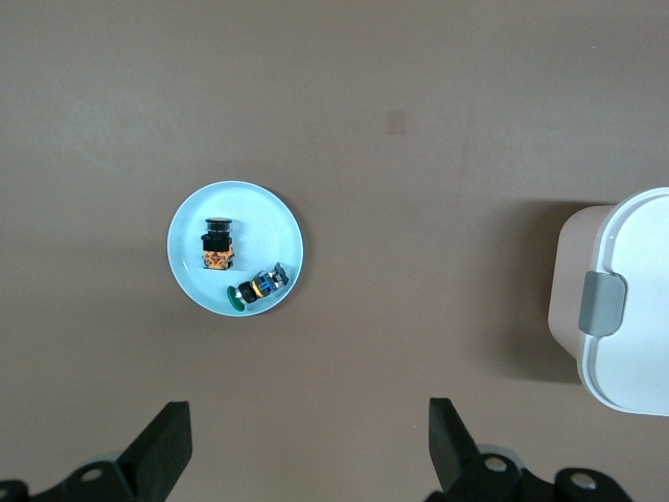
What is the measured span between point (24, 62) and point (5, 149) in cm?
11.8

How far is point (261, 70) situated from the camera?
1.715 ft

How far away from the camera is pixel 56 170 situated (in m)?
0.55

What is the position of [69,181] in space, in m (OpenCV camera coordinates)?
(-0.370, -0.102, 0.554)

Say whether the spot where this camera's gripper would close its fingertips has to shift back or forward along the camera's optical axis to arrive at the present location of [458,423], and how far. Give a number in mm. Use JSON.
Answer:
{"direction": "back", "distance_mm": 35}

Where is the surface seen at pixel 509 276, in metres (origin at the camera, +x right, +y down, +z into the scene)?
(0.235, 0.029, 0.553)

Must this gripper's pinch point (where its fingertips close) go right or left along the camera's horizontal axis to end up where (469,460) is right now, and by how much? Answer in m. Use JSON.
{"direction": "right", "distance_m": 0.047}

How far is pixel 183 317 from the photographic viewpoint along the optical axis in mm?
579

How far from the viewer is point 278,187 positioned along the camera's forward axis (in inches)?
21.50

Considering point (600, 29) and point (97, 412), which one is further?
point (97, 412)

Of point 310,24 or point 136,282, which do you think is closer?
point 310,24

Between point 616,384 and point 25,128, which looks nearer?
point 616,384

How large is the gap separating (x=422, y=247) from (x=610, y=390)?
26.3 cm

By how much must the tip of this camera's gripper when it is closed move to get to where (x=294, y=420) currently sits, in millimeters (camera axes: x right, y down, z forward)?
(-54, 183, 434)

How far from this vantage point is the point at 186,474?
0.62 metres

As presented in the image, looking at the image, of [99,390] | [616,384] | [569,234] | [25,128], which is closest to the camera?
[616,384]

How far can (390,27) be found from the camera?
0.51m

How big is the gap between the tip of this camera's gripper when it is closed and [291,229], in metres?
0.40

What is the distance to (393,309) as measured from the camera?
566 mm

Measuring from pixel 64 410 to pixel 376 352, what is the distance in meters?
0.48

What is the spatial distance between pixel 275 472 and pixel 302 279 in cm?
30.3

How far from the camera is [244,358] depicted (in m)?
0.58

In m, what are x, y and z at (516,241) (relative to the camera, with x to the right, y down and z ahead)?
(0.242, -0.019, 0.546)

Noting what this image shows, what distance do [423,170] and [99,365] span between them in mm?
544

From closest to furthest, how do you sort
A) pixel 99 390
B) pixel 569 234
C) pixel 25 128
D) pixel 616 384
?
1. pixel 616 384
2. pixel 569 234
3. pixel 25 128
4. pixel 99 390

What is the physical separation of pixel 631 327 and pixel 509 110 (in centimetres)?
29.4

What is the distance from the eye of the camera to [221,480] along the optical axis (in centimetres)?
61.8
